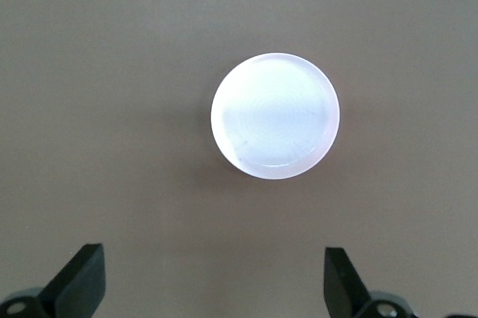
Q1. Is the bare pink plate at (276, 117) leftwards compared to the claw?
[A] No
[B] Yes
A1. A

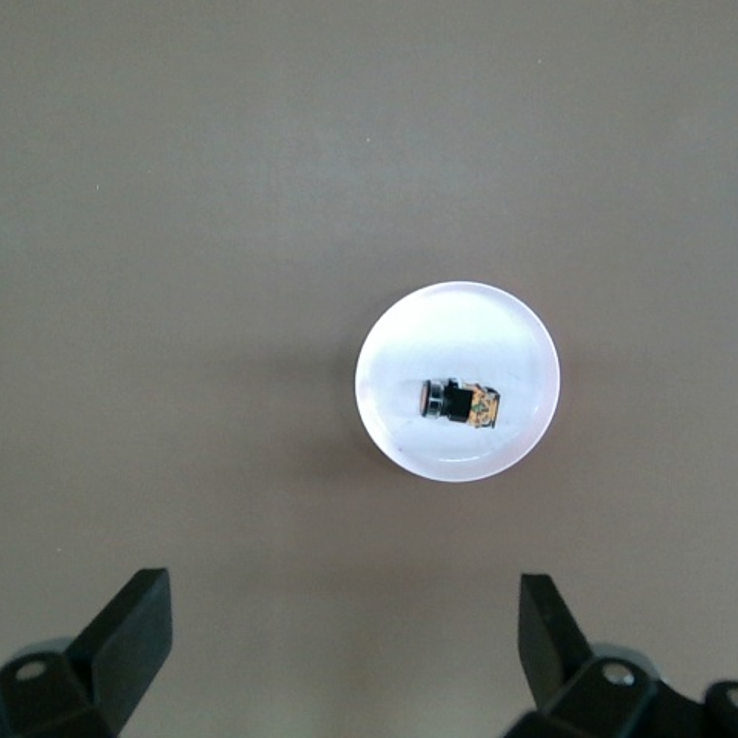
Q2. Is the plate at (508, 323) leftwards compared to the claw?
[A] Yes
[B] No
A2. B

